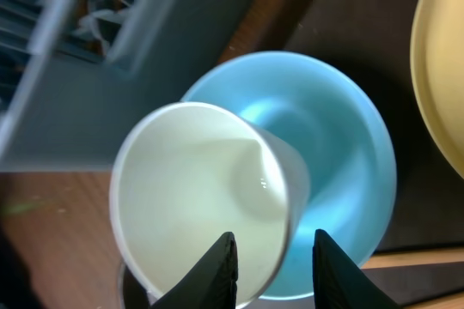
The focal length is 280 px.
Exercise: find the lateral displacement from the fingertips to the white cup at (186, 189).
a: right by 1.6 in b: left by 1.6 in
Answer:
b
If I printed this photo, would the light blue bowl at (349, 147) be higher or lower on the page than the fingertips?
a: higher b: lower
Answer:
a
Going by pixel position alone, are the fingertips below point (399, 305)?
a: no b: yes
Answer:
a
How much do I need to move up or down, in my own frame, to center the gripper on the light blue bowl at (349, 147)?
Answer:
Up by 0.3 in
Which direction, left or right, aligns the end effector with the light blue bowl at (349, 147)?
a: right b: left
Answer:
a
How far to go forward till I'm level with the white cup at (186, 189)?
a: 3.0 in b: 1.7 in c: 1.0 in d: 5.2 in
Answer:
b
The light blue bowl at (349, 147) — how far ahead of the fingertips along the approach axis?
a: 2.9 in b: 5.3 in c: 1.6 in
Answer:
a
